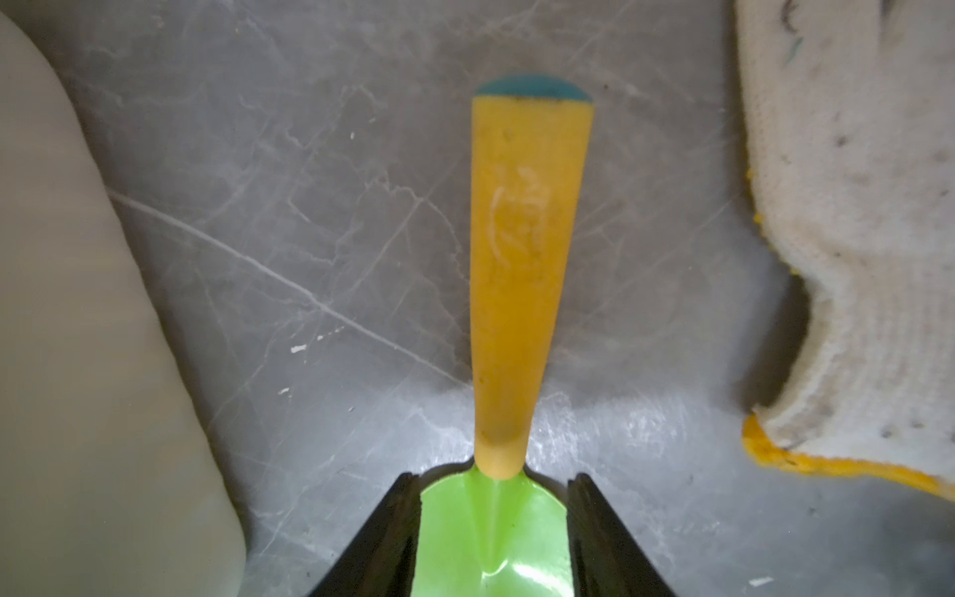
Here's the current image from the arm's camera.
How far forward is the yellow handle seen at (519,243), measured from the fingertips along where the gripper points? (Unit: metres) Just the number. 0.01
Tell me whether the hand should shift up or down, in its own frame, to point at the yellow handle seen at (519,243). up
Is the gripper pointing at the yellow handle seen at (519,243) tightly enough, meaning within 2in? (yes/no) No
